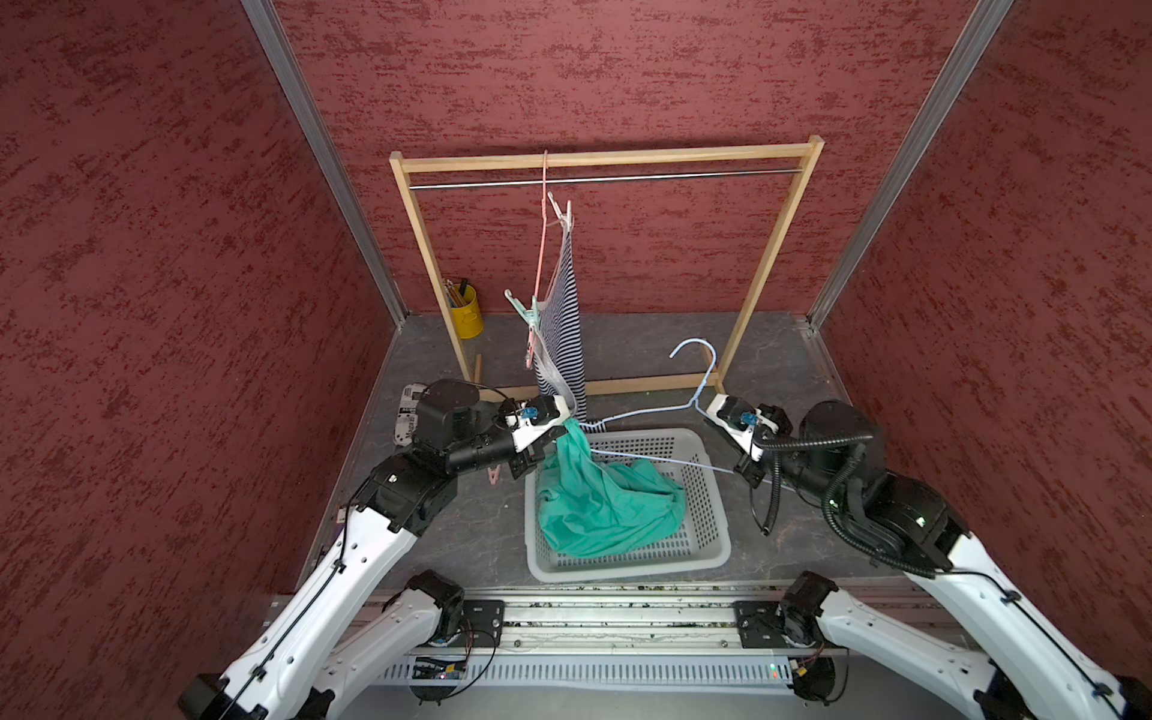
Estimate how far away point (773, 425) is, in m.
0.553
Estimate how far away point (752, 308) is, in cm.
86.9
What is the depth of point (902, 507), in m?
0.438
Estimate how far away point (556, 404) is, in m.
0.550
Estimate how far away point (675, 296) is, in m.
1.210
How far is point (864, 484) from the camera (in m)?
0.443
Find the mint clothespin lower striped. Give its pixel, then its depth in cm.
(531, 316), 60.7 cm
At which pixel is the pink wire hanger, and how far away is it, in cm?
(529, 359), 59.2 cm
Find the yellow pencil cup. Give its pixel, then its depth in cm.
(469, 324), 112.3 cm
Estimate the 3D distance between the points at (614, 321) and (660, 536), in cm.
59.7
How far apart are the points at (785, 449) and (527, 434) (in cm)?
32.9
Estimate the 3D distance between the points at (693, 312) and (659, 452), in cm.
48.6
